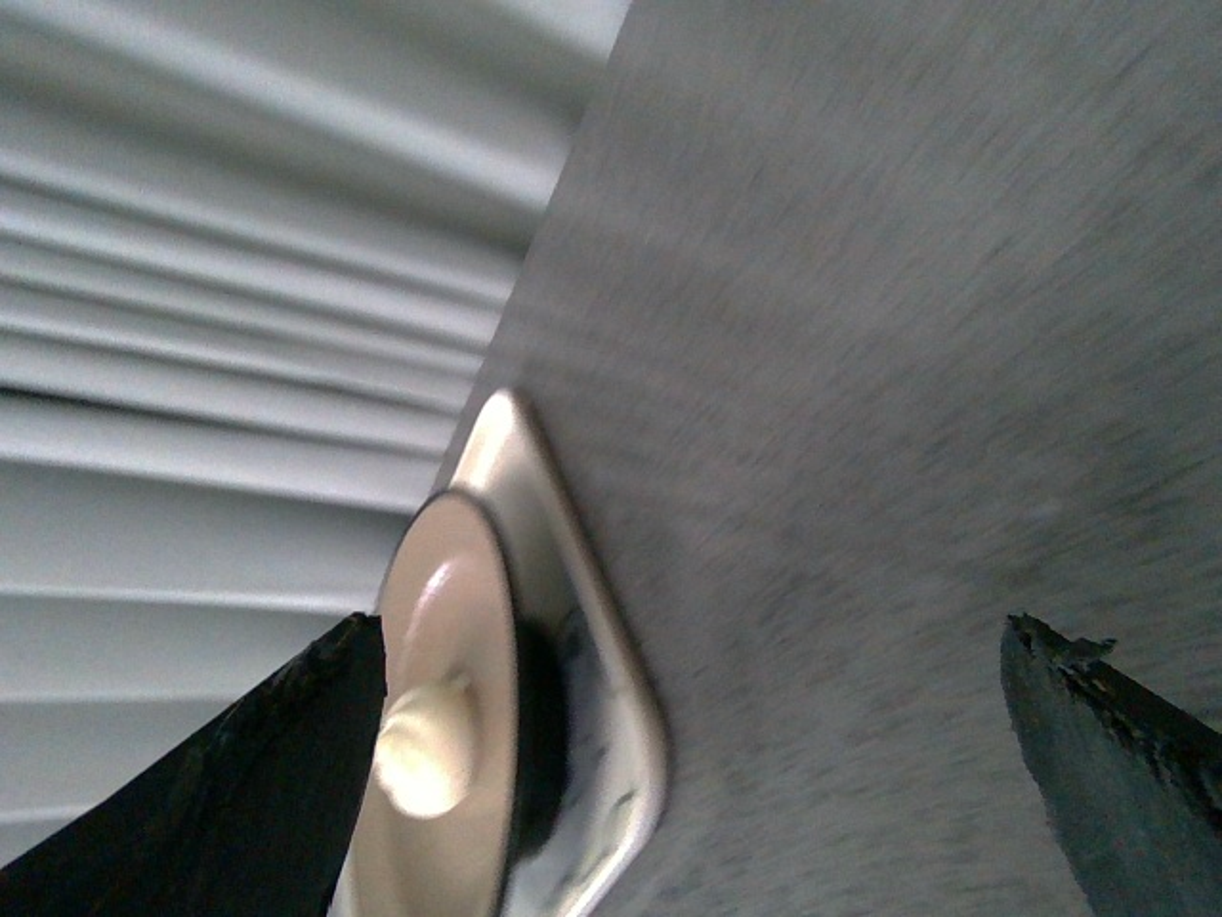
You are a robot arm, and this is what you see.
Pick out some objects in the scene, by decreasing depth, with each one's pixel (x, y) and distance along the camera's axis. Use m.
1. white corrugated panel: [258, 262]; 0.433 m
2. beige pot lid: [432, 833]; 0.369 m
3. silver metal tray: [617, 782]; 0.279 m

